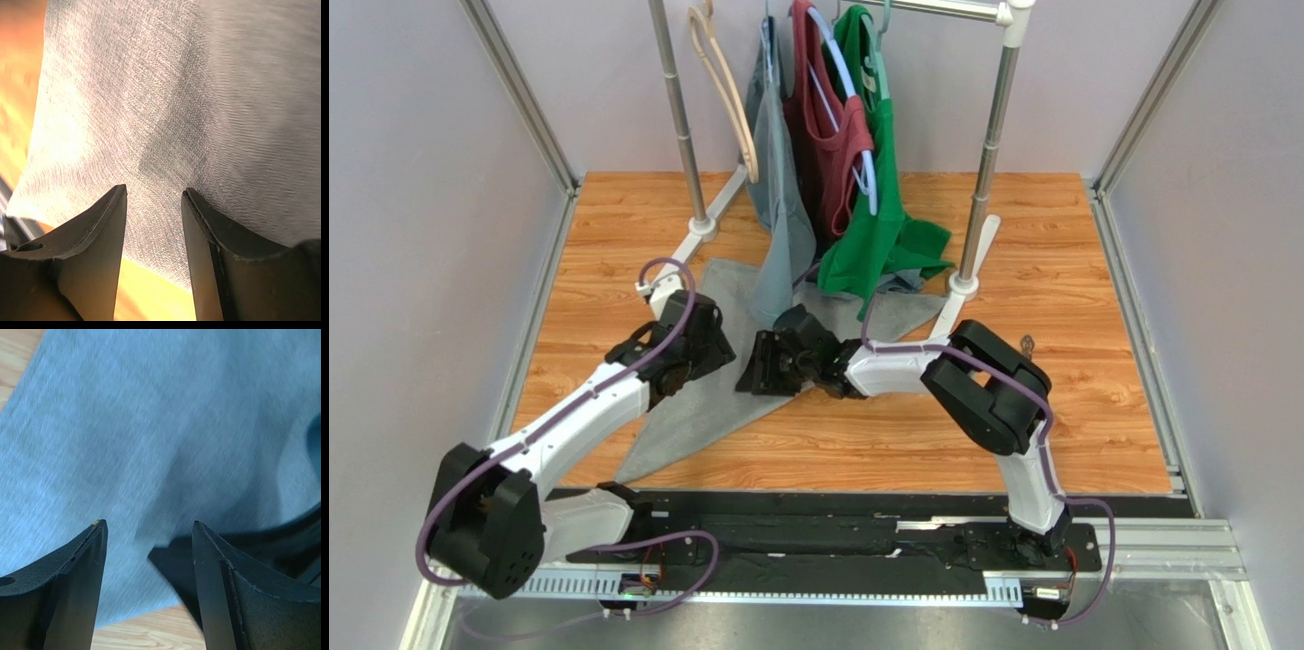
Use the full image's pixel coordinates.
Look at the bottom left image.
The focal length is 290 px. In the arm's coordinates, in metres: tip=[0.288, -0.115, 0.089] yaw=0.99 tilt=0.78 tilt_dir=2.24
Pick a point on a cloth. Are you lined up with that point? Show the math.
Cloth: pixel (142, 429)
Where the gripper would land if it went straight down: (119, 502)
Offset right in the image ≈ 0.018 m
Offset up in the image ≈ 0.055 m
Image right, in the arm's axes = (cos(yaw), sin(yaw)) = (cos(0.99), sin(0.99)) = (0.549, 0.836)
Image up, in the arm's axes = (-sin(yaw), cos(yaw)) = (-0.836, 0.549)
Move = offset right × image right + offset up × image up = 0.018 × (0.549, 0.836) + 0.055 × (-0.836, 0.549) = (-0.036, 0.045) m
New position = tip + move = (0.288, -0.115) + (-0.036, 0.045) = (0.252, -0.070) m
Distance to move = √((-0.036)² + 0.045²) = 0.058 m
Lined up (within 0.02 m)? 0.058 ≥ 0.02, so no
